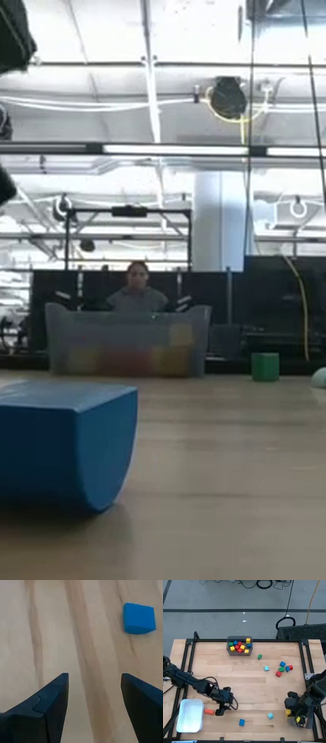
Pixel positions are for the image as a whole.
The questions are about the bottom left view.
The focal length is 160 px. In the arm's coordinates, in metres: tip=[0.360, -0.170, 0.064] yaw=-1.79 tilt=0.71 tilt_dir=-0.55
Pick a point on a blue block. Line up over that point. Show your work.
Blue block: pixel (139, 618)
Going straight down, the gripper lands at: (72, 691)
Gap right in the image ≈ 0.073 m
Gap up in the image ≈ 0.083 m
Image right, in the arm's axes = (cos(yaw), sin(yaw)) = (cos(-1.79), sin(-1.79)) = (-0.217, -0.976)
Image up, in the arm's axes = (-sin(yaw), cos(yaw)) = (0.976, -0.217)
Move = gap right * image right + gap up * image up = 0.073 * (-0.217, -0.976) + 0.083 * (0.976, -0.217) = (0.065, -0.089) m
Target = tip + move = (0.360, -0.170) + (0.065, -0.089) = (0.425, -0.259) m
Length of the move = sqrt(0.065^2 + (-0.089)^2) = 0.110 m
Lined up before the move (within 0.02 m)? 0.110 >= 0.02, so no
